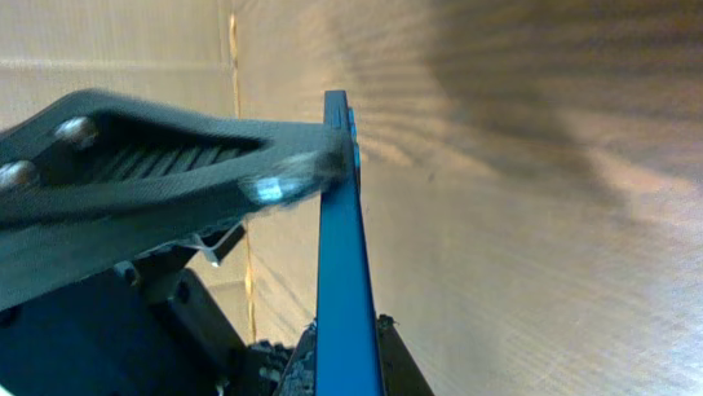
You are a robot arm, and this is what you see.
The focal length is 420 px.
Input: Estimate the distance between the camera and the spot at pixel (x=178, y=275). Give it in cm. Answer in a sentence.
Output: I'd say 15.0 centimeters.
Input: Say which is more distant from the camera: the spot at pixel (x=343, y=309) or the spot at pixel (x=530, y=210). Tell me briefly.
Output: The spot at pixel (x=530, y=210), I'd say.
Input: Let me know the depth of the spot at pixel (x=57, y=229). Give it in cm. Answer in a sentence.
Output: It's roughly 6.7 centimeters from the lens.
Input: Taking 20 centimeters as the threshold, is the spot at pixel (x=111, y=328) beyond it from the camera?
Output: No.
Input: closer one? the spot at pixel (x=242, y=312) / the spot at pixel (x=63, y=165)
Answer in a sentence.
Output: It looks like the spot at pixel (x=63, y=165) is nearer.
